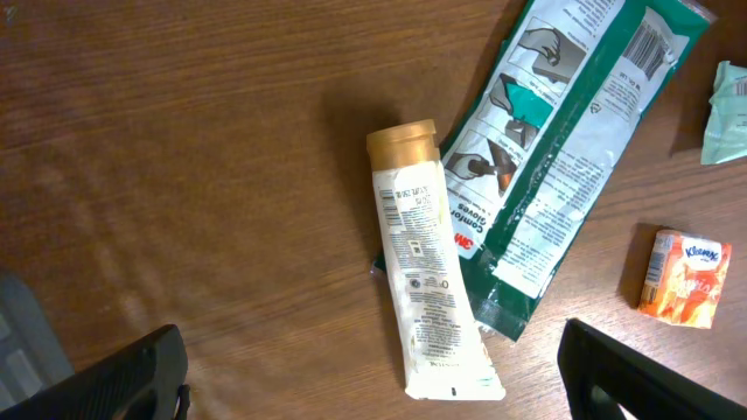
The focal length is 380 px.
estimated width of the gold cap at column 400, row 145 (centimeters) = 2.4
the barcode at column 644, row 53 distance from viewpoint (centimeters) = 29.4
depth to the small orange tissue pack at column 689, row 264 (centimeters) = 31.0
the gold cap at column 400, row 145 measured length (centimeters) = 4.1
